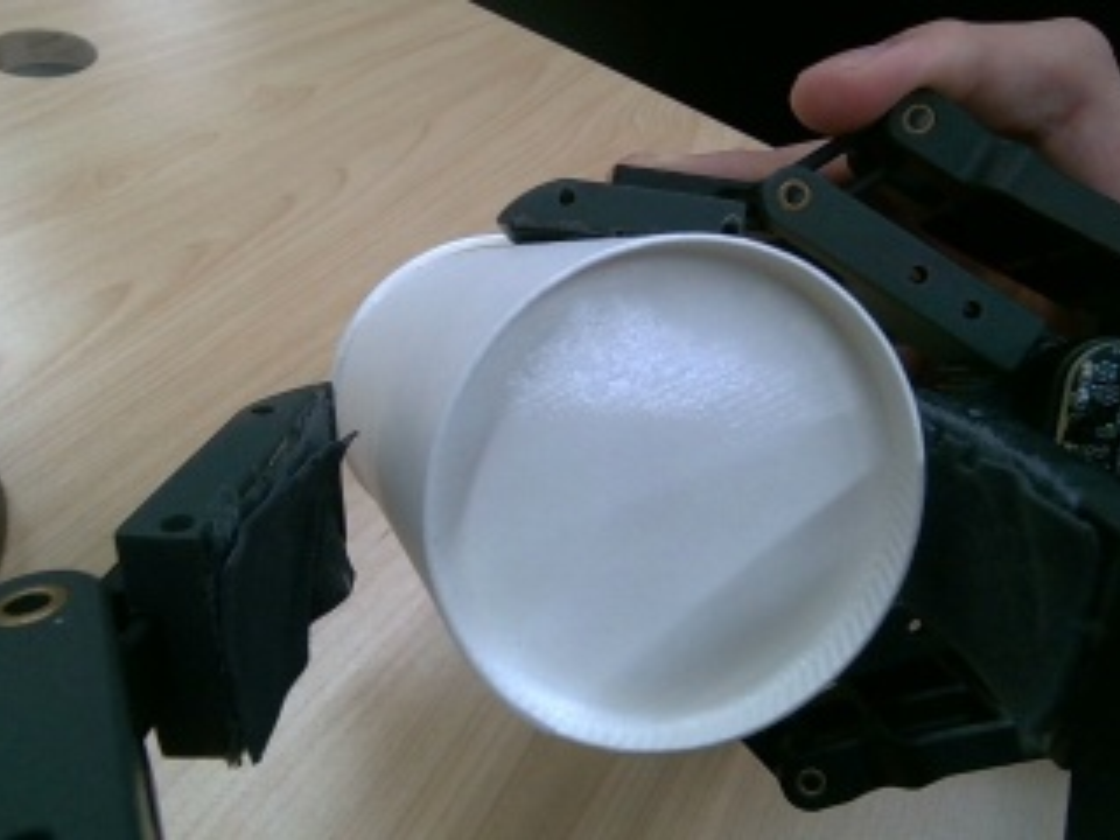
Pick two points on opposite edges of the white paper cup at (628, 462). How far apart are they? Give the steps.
Real size ≈ 5.1 cm
Edge pixels: (628, 239), (628, 750)
Size in pixels = 750 - 239 = 511 px
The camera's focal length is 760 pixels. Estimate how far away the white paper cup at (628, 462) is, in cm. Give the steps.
Depth = focal length × real size / size in pixels = 760 × 5.1 / 511 = 7.6 cm
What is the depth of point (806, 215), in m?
0.118
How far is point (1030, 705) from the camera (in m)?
0.069
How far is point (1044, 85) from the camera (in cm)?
12.5
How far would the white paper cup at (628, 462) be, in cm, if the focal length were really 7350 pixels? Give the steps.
Depth = focal length × real size / size in pixels = 7350 × 5.1 / 511 = 73.4 cm
